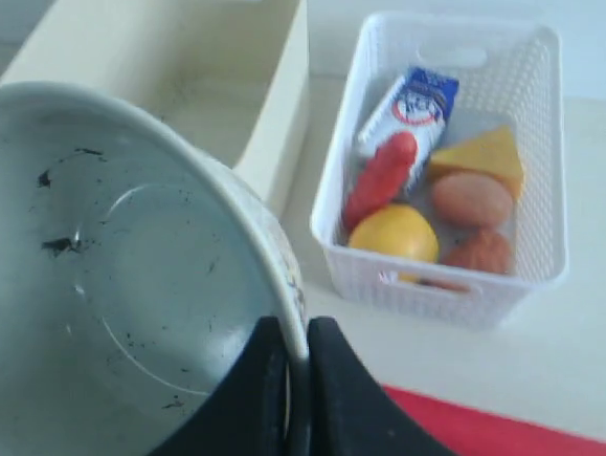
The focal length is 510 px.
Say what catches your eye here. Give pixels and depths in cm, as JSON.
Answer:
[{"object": "bowl", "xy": [117, 325], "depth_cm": 16.6}]

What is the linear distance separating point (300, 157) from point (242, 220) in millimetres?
371

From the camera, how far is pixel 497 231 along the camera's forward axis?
1.269 feet

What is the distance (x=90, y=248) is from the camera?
0.162 meters

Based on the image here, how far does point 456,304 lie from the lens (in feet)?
1.109

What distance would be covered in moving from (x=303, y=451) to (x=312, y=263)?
12.28 inches

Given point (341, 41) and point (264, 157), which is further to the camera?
point (341, 41)

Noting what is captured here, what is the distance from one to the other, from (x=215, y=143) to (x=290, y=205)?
10.1 cm

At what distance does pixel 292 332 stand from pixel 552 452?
0.283m

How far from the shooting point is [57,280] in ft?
0.522

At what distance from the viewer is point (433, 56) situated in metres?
0.425

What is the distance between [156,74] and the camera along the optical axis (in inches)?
19.05

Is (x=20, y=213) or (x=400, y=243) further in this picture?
(x=400, y=243)

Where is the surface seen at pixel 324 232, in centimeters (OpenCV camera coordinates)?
(1.5, 0.3, 34.1)

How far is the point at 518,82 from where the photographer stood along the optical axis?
422 millimetres

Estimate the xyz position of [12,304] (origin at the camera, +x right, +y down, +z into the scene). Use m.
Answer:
(-0.085, 0.022, 0.151)

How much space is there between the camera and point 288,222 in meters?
0.425

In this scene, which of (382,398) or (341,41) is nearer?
(382,398)
